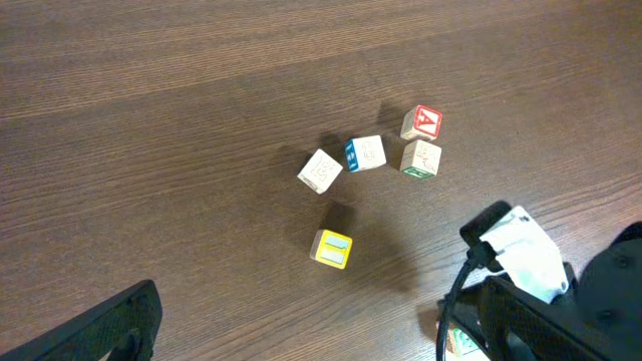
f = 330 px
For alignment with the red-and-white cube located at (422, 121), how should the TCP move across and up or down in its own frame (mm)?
Right 108 mm, down 25 mm
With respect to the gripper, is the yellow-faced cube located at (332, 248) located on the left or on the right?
Right
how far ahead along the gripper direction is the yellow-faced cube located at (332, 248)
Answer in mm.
Approximately 176 mm
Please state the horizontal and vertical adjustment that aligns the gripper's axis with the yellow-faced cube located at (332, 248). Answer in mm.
Right 10 mm, down 119 mm
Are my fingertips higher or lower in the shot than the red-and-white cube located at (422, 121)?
Lower
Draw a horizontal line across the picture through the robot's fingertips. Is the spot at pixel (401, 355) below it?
Yes
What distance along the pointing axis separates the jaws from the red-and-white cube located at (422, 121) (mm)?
Approximately 271 mm
